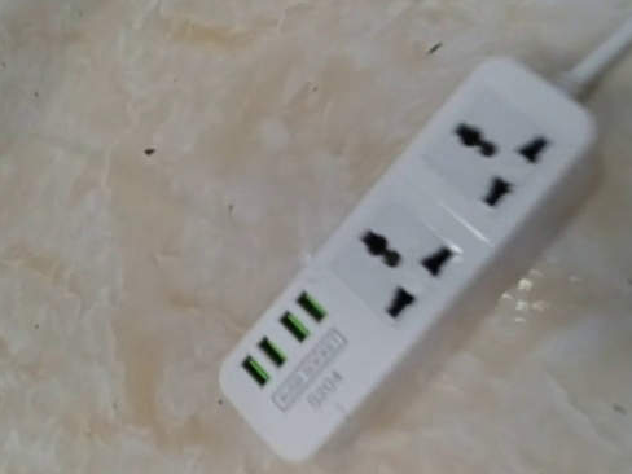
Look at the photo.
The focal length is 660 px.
[request] What distance is there between the point at x=575, y=75 and the point at x=580, y=429 (inches)?
[reply] 5.2
[request] Which is nearest the camera out of the point at x=345, y=110 and the point at x=181, y=25?
[reply] point at x=345, y=110
[request] I want to know how far the point at x=580, y=429 is from the camera. Use inches.
[reply] 8.5
[request] Which is closest to the camera between the point at x=83, y=345 and the point at x=620, y=292?
[reply] point at x=620, y=292
[request] What's the spatial distance between the point at x=552, y=113 and the point at x=83, y=345 (inches)?
[reply] 9.2
[request] Give the depth of the point at x=575, y=75 relative to the camera. Use inches.
[reply] 9.6
